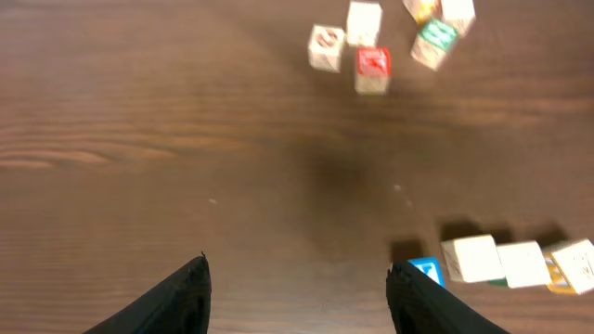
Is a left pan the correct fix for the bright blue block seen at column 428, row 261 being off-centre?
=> no
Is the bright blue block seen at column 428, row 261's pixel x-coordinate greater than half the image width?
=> yes
